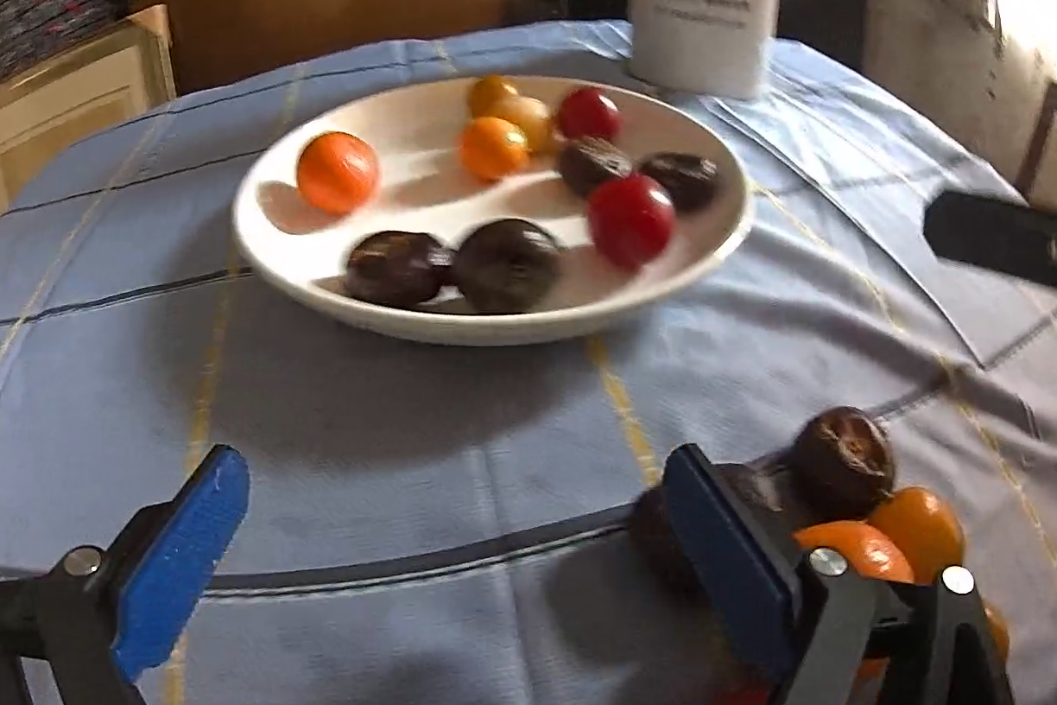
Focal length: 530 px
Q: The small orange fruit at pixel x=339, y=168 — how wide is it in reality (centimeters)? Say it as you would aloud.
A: four centimetres
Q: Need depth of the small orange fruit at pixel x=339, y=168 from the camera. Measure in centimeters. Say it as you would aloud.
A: twenty-six centimetres
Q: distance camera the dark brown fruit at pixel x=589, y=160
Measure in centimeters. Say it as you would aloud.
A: twenty-five centimetres
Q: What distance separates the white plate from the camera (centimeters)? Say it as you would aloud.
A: twenty-four centimetres
